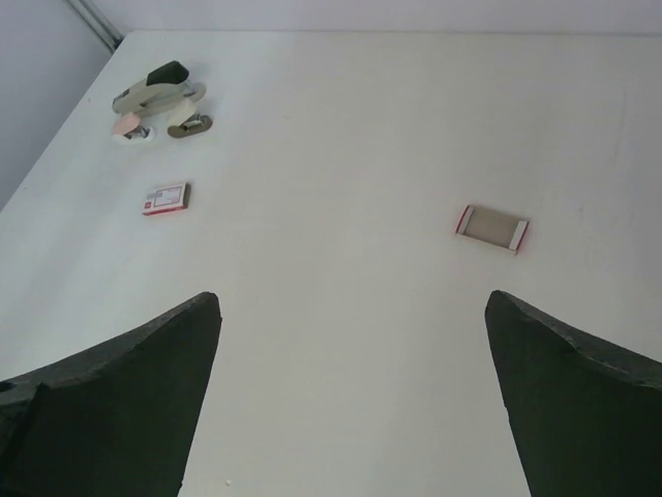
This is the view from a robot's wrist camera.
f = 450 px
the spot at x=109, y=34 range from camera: 915mm.
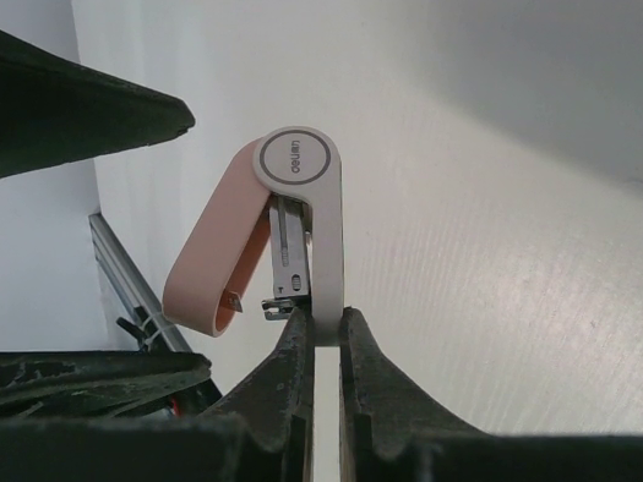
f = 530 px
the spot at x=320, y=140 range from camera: 160mm.
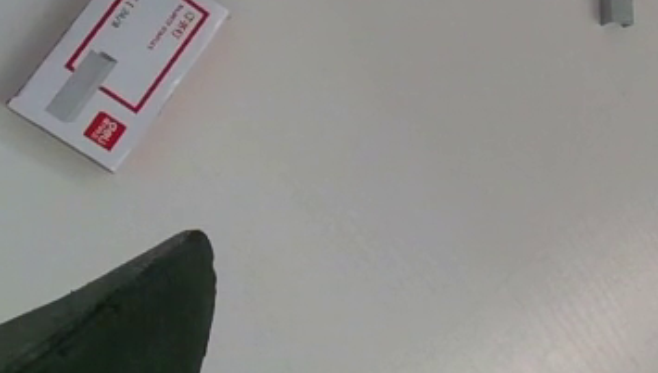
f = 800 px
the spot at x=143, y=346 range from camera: 122mm.
